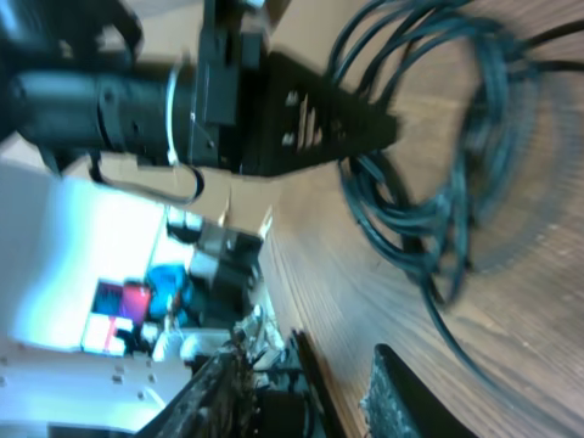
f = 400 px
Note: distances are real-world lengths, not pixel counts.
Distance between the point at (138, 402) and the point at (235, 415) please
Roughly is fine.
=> Around 35 centimetres, point to point.
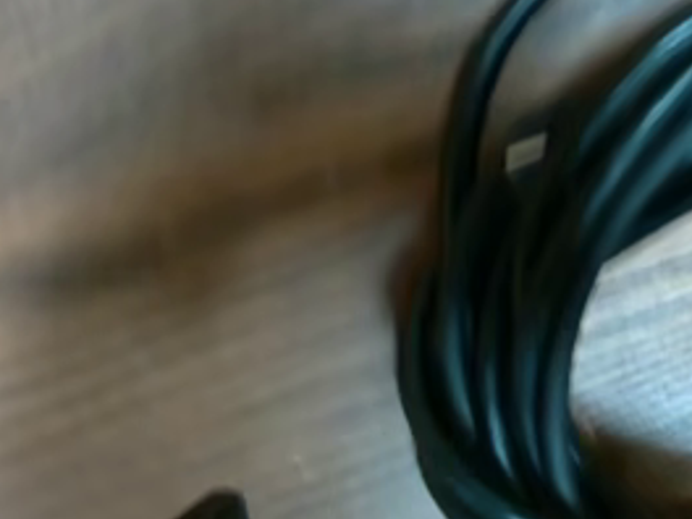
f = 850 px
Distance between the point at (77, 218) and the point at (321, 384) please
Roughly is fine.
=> Around 4 centimetres, point to point.
